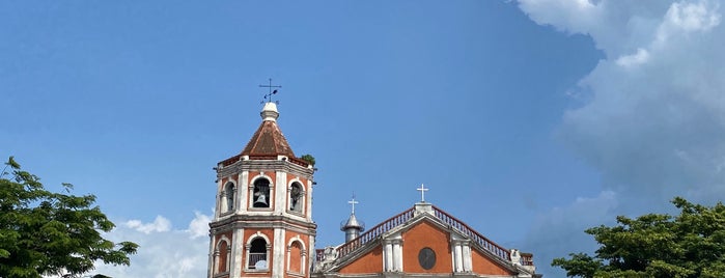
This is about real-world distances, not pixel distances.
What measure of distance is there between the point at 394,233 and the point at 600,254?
29.4ft

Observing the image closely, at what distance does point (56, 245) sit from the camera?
2184 cm

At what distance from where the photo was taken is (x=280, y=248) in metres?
32.7

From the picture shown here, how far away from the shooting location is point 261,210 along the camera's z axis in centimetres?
3359

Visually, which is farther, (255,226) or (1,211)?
(255,226)

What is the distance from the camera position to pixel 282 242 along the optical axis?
3291 centimetres

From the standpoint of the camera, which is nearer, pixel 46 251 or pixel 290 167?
pixel 46 251

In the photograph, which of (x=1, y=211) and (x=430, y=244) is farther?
(x=430, y=244)

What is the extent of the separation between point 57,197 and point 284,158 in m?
12.7

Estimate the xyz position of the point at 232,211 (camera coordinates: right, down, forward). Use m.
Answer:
(-5.97, 3.32, 34.00)

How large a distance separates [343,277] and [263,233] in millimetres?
4077

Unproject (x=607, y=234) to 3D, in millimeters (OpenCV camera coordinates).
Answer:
(9592, 3760, 28922)

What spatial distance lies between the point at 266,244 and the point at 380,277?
532 cm

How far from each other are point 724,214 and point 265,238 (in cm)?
1880

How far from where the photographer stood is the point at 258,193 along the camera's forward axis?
1347 inches

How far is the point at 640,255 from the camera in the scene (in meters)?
27.9

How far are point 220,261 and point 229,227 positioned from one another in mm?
1633

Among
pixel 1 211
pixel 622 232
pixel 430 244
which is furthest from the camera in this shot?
pixel 430 244

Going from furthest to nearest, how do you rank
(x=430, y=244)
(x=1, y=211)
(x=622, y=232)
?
1. (x=430, y=244)
2. (x=622, y=232)
3. (x=1, y=211)

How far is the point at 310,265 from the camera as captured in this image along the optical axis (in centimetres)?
3400

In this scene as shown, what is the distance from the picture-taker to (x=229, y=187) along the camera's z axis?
34875mm

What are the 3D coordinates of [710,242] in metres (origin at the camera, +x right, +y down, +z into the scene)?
(12.49, 3.70, 26.45)

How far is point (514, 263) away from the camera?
33.4 metres
